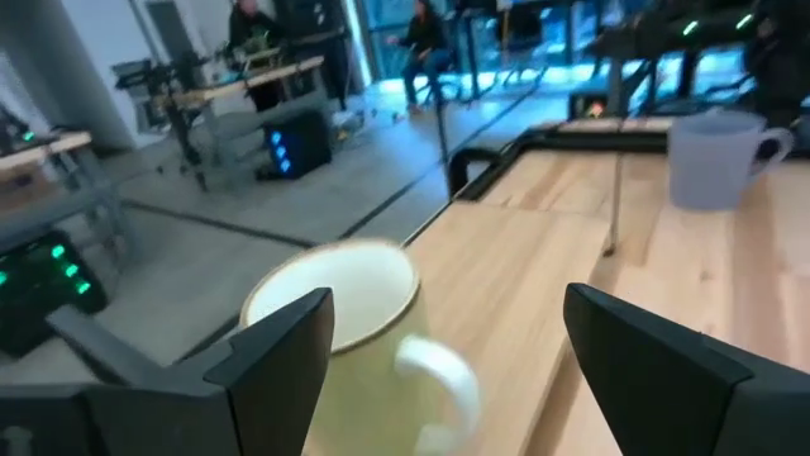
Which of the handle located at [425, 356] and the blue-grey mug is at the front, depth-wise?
The handle.
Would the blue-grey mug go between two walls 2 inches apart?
no
